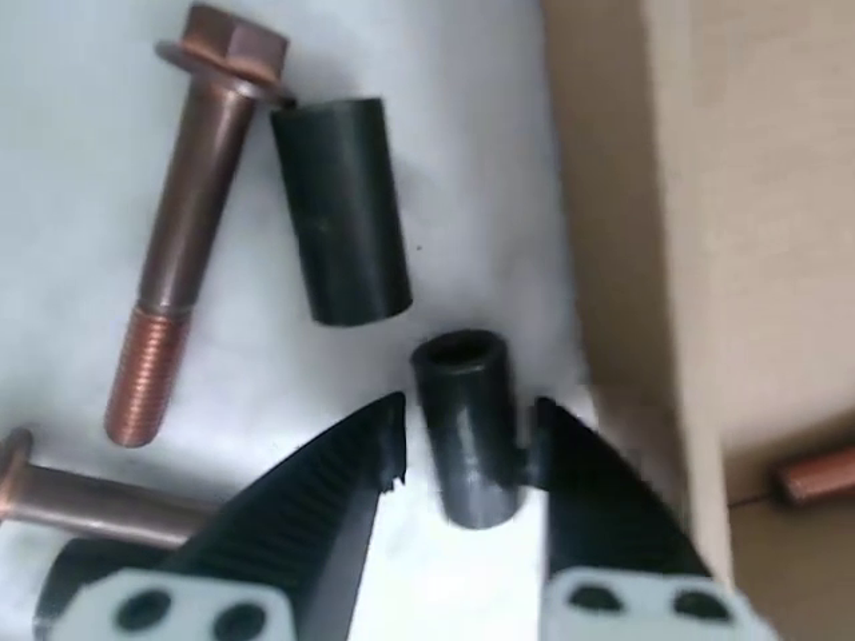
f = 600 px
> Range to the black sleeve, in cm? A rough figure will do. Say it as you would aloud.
Eleven centimetres
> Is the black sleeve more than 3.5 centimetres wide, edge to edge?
No
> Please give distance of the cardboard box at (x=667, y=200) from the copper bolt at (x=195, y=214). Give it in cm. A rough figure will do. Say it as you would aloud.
Seven centimetres
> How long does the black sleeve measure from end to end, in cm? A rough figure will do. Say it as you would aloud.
Four centimetres
